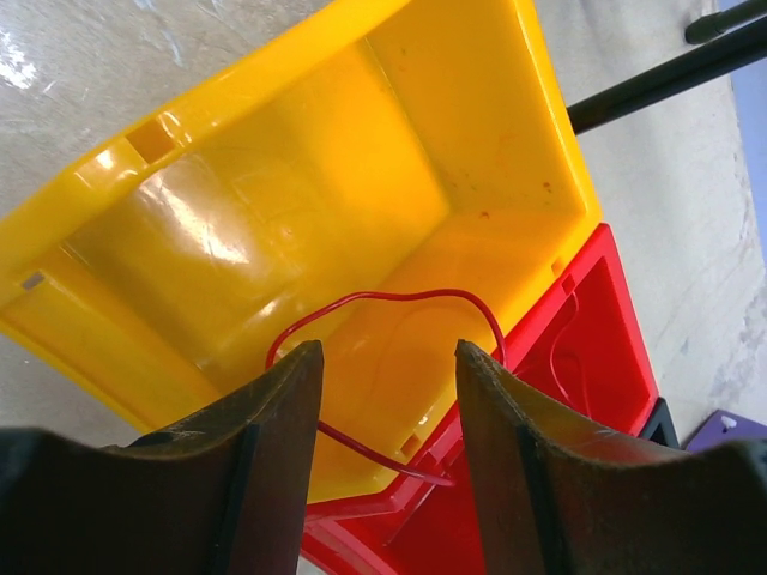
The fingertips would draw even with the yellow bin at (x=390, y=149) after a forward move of 109 mm.
